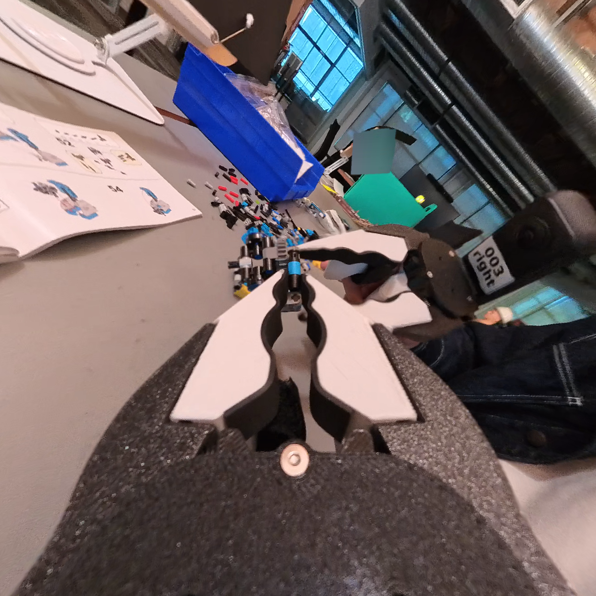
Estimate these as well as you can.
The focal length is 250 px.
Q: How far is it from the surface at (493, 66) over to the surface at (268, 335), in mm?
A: About 5278 millimetres
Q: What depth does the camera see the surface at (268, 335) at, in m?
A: About 0.095 metres
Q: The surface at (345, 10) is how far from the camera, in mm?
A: About 4328 millimetres
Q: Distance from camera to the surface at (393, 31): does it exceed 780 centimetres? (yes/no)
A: No
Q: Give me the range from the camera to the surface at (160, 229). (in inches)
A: About 9.4 inches
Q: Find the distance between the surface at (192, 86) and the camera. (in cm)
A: About 45.0 centimetres
